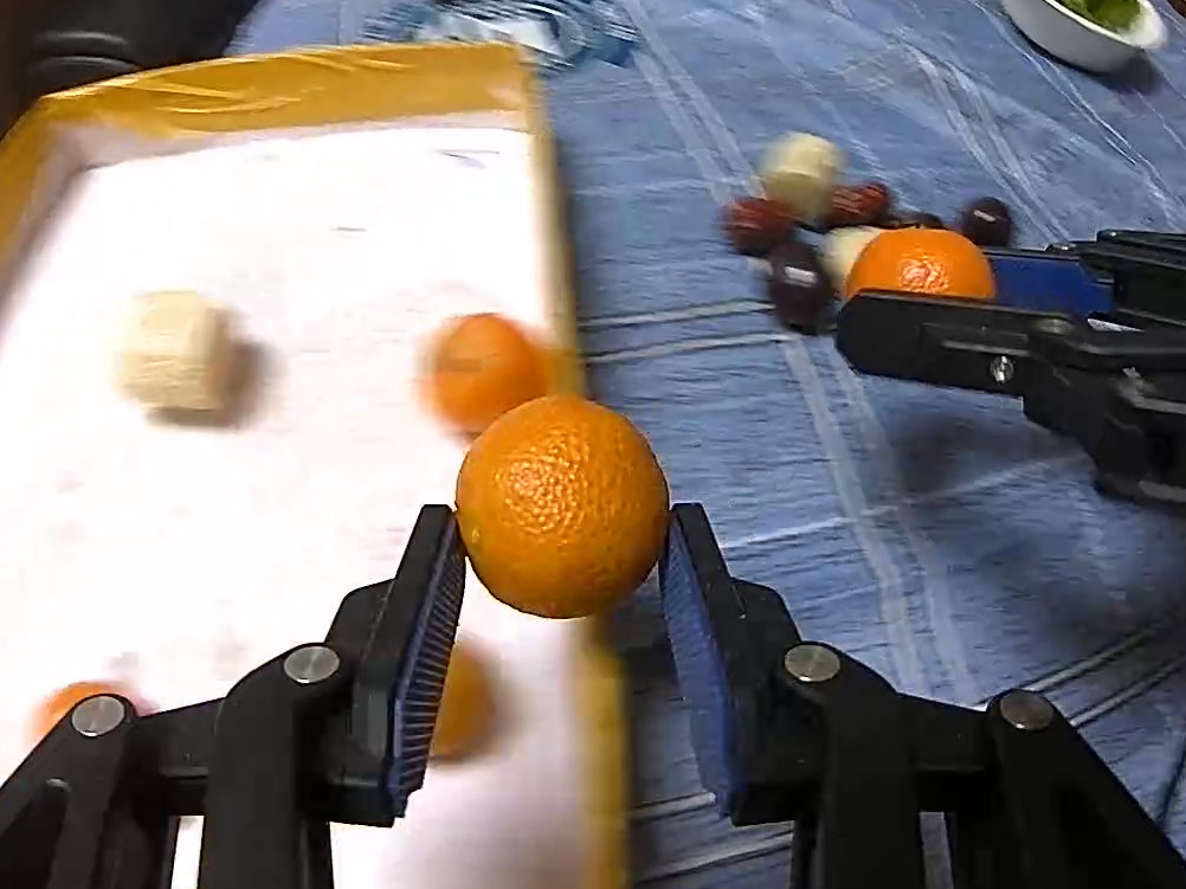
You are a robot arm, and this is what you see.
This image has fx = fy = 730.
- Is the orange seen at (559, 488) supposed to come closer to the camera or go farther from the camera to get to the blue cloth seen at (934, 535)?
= farther
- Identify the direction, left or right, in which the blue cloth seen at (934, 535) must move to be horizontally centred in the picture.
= left
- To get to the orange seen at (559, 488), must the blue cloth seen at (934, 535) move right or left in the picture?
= left
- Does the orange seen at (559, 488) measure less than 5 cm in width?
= Yes
